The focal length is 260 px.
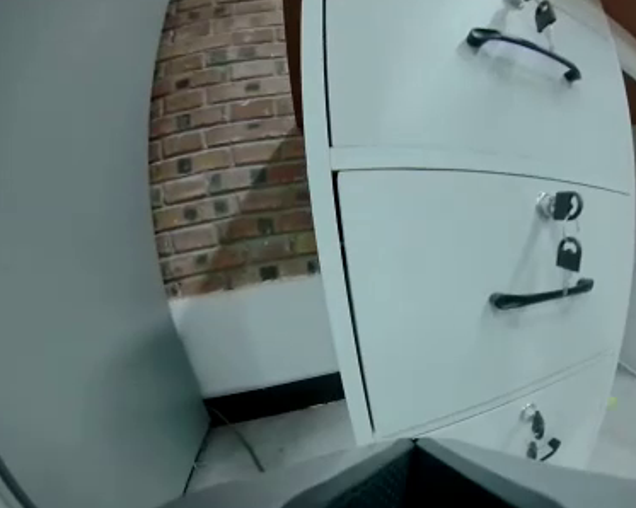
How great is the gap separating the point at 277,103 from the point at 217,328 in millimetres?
577

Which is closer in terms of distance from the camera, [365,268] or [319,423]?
[365,268]

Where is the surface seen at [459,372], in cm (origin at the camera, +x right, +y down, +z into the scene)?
(9.4, 8.1, 14.5)

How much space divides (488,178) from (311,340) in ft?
1.891

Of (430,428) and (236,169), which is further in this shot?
(236,169)

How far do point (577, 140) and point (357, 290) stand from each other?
8.59 inches

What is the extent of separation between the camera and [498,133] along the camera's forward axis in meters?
0.140

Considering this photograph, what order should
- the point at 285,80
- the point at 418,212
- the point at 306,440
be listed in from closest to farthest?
the point at 418,212 < the point at 306,440 < the point at 285,80

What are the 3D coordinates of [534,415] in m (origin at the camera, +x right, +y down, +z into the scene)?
(0.188, 0.143, 0.146)

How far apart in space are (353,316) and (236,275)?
583 mm

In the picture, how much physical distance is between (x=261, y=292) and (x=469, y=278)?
1.845 feet

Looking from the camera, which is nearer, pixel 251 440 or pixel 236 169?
pixel 251 440

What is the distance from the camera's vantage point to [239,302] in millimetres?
647

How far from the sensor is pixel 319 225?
0.141 metres

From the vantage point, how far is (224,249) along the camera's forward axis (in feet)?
2.223

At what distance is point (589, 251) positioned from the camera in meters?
0.142

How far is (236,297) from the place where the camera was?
0.650m

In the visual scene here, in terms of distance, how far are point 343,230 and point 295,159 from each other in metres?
0.581

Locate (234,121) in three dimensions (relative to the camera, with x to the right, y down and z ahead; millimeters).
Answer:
(-222, -334, 668)

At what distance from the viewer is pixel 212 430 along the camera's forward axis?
59.8 cm

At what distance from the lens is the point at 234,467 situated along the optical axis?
45.2 centimetres

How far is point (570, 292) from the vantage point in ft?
0.419

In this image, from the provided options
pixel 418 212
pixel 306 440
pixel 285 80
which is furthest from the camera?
pixel 285 80
